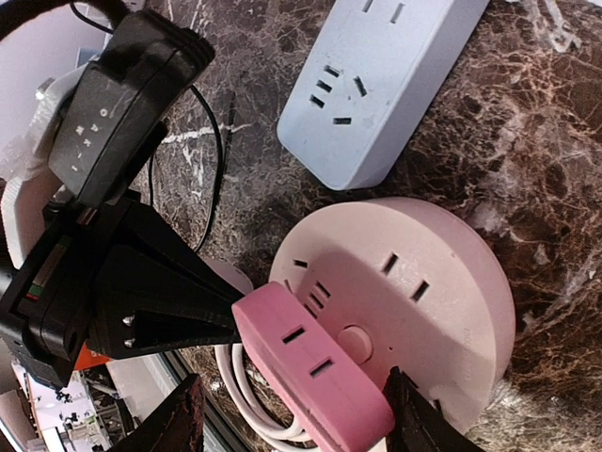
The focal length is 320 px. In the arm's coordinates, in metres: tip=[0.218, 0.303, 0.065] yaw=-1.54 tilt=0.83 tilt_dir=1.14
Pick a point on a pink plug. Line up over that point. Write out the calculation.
Pink plug: pixel (341, 409)
Where the gripper would land: (293, 390)
Offset right in the image ≈ 0.021 m
Offset up in the image ≈ 0.004 m
Image right, in the arm's axes = (cos(yaw), sin(yaw)) = (cos(-1.54), sin(-1.54)) = (0.031, -1.000)
Image up, in the arm's axes = (-sin(yaw), cos(yaw)) = (1.000, 0.031)
Move = offset right * image right + offset up * image up = 0.021 * (0.031, -1.000) + 0.004 * (1.000, 0.031) = (0.005, -0.021) m
New position = tip + move = (0.218, 0.303) + (0.005, -0.021) = (0.223, 0.282) m
Distance to move = sqrt(0.005^2 + (-0.021)^2) = 0.022 m
Lined up before moving (within 0.02 m)? 0.022 >= 0.02, so no
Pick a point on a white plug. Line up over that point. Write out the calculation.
White plug: pixel (383, 56)
Where the gripper would land: (293, 390)
Offset right in the image ≈ 0.015 m
Offset up in the image ≈ 0.106 m
Image right, in the arm's axes = (cos(yaw), sin(yaw)) = (cos(-1.54), sin(-1.54)) = (0.031, -1.000)
Image up, in the arm's axes = (-sin(yaw), cos(yaw)) = (1.000, 0.031)
Move = offset right * image right + offset up * image up = 0.015 * (0.031, -1.000) + 0.106 * (1.000, 0.031) = (0.106, -0.012) m
New position = tip + move = (0.218, 0.303) + (0.106, -0.012) = (0.324, 0.291) m
Distance to move = sqrt(0.106^2 + (-0.012)^2) = 0.107 m
Lined up before moving (within 0.02 m)? 0.107 >= 0.02, so no
